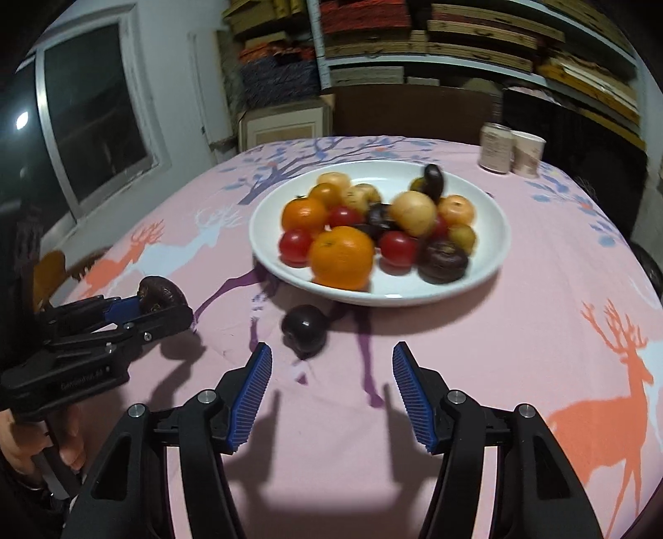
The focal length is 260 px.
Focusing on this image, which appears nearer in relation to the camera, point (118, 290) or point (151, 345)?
point (151, 345)

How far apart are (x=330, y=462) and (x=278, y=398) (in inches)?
2.09

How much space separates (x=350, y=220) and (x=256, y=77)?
5.598 feet

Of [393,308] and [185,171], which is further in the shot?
[185,171]

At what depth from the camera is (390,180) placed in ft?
1.052

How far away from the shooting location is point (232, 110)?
1317 millimetres

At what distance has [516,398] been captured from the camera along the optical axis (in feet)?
0.394

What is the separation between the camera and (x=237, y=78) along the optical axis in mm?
1216

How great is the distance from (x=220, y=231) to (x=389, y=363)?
26.5cm

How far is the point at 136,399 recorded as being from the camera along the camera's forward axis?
0.145 m

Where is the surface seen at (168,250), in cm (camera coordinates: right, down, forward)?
(-22.3, -4.4, 29.1)

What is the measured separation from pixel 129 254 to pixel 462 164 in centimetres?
60.1

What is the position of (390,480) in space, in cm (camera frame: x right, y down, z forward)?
(3.0, 10.5, 10.4)

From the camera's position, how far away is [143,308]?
14.8 centimetres

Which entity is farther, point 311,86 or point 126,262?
point 311,86

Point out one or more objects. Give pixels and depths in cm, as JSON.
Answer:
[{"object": "dark plum", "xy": [303, 328], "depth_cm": 15.9}, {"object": "white plate", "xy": [489, 248], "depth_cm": 19.5}]

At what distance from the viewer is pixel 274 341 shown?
0.181 metres

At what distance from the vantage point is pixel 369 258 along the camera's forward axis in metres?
0.167
